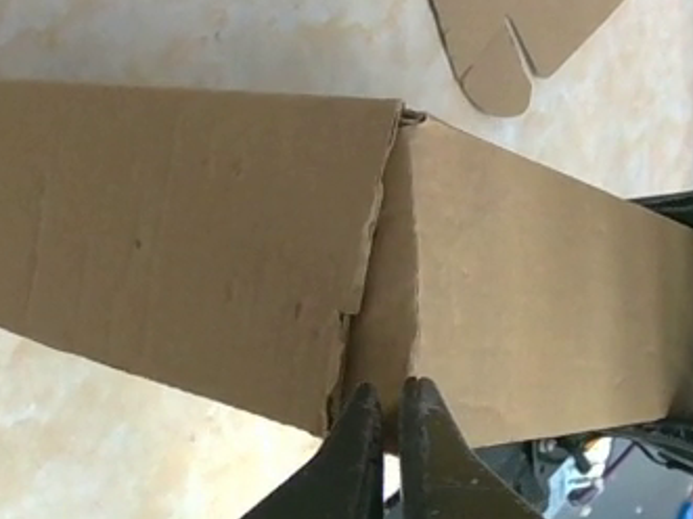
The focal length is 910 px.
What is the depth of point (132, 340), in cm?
19.2
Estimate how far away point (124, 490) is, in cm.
35.4
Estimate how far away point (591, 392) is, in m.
0.230
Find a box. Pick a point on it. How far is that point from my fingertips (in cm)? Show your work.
Where the fingertips would meet: pixel (396, 402), depth ≈ 14.9 cm
Box: pixel (266, 247), depth ≈ 17.2 cm
Forward = object depth - fingertip depth = 17.2 - 14.9 = 2.3 cm
Right of the fingertips ≈ -2.4 cm
Down from the fingertips ≈ -2.6 cm
Straight-line distance = √(forward² + right² + down²) = √(2.3² + (-2.4)² + (-2.6)²) = 4.2 cm
